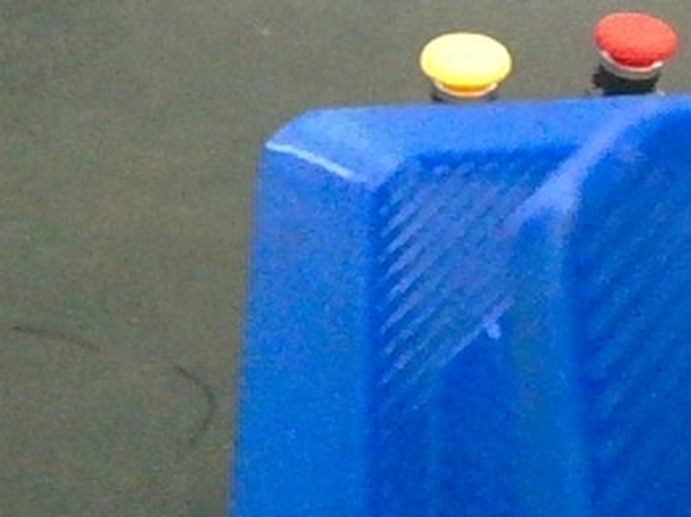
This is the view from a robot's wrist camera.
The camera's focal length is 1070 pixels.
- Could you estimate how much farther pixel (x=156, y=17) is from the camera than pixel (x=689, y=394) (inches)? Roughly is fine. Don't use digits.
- twenty-three inches
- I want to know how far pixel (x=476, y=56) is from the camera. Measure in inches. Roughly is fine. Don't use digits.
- eighteen inches
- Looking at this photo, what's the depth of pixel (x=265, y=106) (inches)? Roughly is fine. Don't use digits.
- twenty-three inches
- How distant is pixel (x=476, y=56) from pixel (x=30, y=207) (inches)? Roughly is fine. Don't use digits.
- eight inches
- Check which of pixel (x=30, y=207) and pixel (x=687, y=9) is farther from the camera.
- pixel (x=687, y=9)
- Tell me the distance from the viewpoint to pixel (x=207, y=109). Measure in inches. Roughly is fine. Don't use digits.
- twenty-three inches
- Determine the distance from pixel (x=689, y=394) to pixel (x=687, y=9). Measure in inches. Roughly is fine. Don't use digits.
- twenty-five inches
